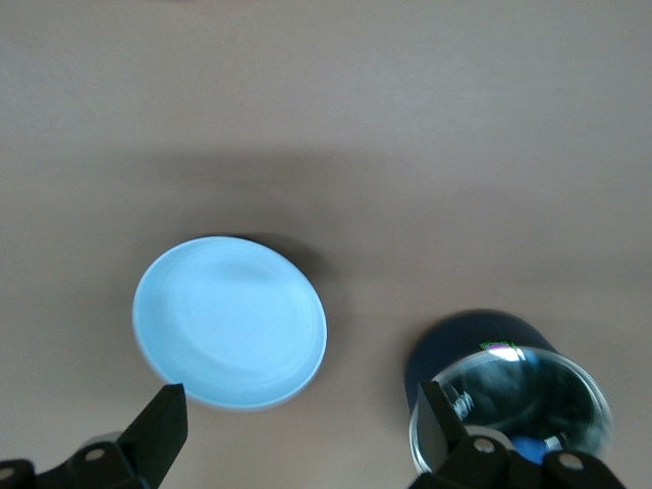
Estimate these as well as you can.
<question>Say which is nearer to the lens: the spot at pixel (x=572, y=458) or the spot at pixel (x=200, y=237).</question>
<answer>The spot at pixel (x=572, y=458)</answer>
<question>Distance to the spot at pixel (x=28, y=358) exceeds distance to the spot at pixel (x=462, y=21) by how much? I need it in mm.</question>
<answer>124 millimetres</answer>
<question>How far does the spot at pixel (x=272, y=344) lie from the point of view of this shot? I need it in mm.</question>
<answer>427 millimetres</answer>
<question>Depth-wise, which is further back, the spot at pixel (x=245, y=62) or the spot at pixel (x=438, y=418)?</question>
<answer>The spot at pixel (x=245, y=62)</answer>
